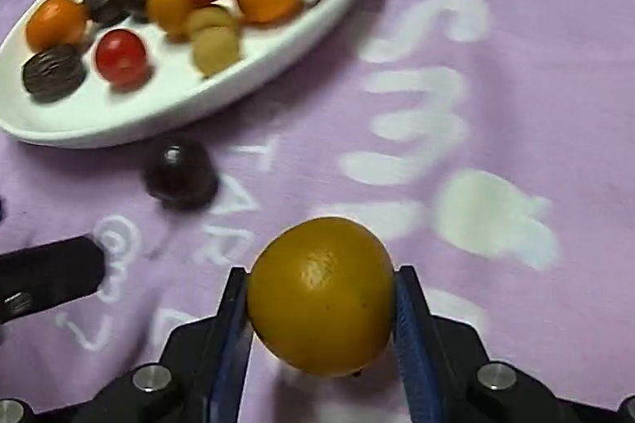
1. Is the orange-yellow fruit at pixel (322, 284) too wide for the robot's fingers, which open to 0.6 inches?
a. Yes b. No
a.
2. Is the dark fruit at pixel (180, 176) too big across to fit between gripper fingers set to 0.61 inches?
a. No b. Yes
b.
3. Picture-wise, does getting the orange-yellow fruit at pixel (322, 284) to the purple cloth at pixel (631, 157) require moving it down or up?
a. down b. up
b.
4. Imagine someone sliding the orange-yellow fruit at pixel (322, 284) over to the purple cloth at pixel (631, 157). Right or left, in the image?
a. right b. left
a.
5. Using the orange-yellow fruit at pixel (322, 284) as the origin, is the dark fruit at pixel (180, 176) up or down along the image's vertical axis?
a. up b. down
a.
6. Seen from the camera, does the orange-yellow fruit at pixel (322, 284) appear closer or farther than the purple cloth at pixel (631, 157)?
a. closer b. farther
a.
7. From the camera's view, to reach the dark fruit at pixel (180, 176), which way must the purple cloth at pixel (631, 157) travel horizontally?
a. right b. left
b.
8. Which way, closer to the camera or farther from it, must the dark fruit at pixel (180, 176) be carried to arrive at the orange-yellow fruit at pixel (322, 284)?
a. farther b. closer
b.
